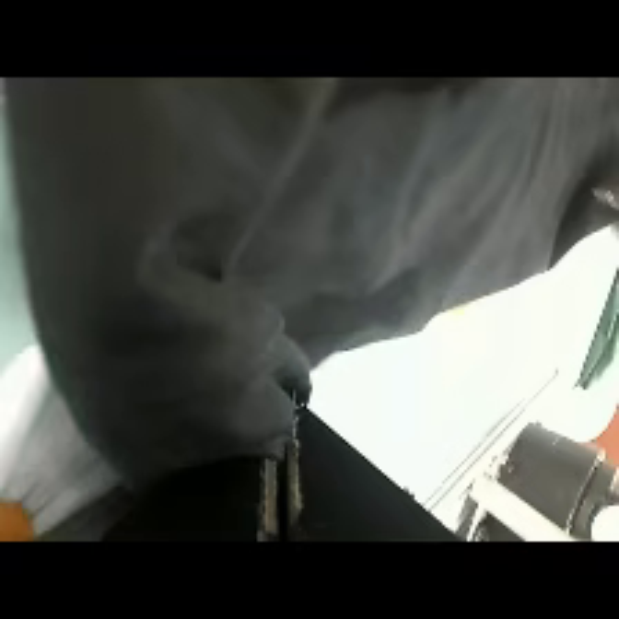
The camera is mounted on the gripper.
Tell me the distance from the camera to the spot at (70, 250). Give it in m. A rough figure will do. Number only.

0.16

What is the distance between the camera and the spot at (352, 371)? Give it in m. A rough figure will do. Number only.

0.31

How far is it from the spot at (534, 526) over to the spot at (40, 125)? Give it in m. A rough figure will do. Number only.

0.51

